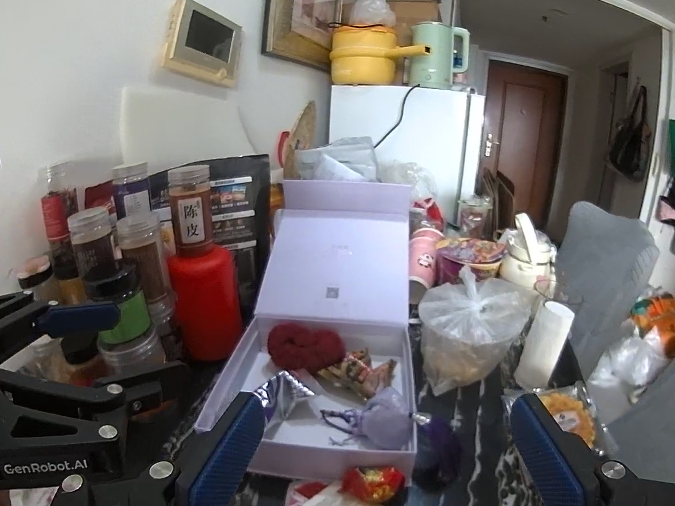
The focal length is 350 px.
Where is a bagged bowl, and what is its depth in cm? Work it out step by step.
Pixel: (470, 330)
Endpoints: (419, 316), (507, 353)
Size in the image = √((507 − 419)² + (353 − 316)²) = 95 px
Physical size ≈ 12.8 cm
Distance = focal length × physical size ÷ size in the image = 350 × 12.8 ÷ 95 = 47.2 cm
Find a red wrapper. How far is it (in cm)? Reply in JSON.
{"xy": [375, 482], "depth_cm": 28.6}
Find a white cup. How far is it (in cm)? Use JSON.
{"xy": [544, 342], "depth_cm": 42.8}
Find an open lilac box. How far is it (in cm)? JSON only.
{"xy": [338, 459], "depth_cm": 30.5}
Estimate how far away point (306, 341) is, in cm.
45.3
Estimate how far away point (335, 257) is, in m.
0.549
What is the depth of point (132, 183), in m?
0.368
